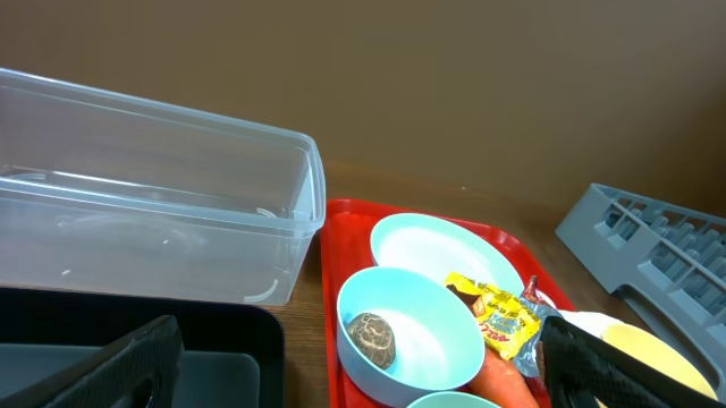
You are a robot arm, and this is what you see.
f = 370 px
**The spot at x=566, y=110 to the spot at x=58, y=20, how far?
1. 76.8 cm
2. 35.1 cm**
1

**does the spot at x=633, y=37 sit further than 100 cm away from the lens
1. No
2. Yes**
1

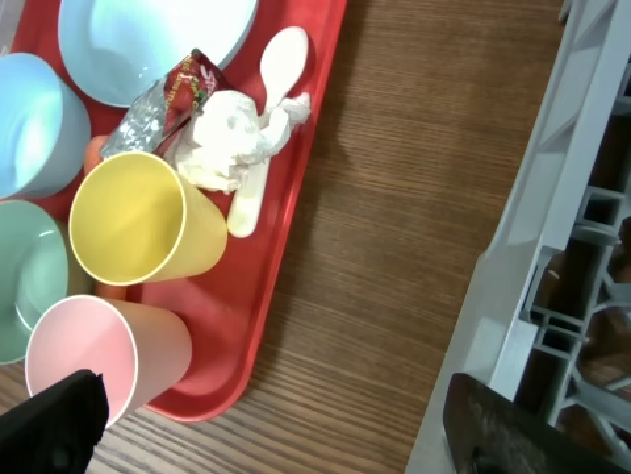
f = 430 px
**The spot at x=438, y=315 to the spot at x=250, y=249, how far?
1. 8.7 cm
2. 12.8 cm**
2

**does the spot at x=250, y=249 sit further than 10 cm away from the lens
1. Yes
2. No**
1

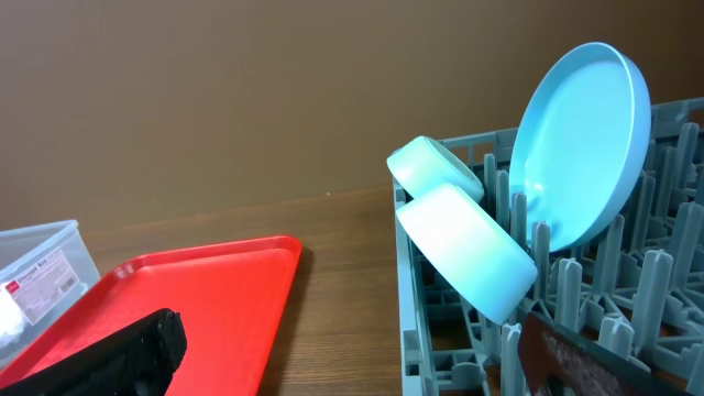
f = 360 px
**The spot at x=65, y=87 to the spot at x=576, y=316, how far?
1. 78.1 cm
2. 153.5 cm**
1

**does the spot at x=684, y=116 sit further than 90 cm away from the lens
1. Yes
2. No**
2

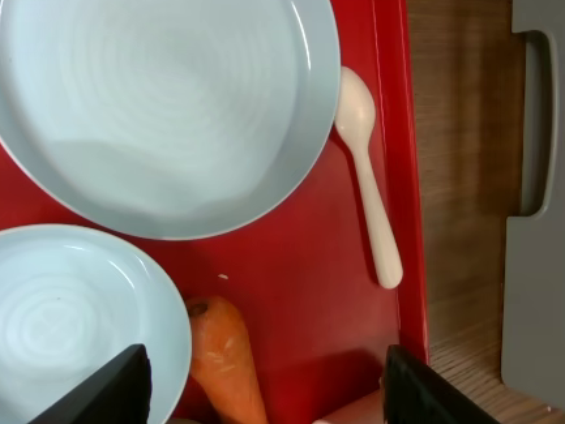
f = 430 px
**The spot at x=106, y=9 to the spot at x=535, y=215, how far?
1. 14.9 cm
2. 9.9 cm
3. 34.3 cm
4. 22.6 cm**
3

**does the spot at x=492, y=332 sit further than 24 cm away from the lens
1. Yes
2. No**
1

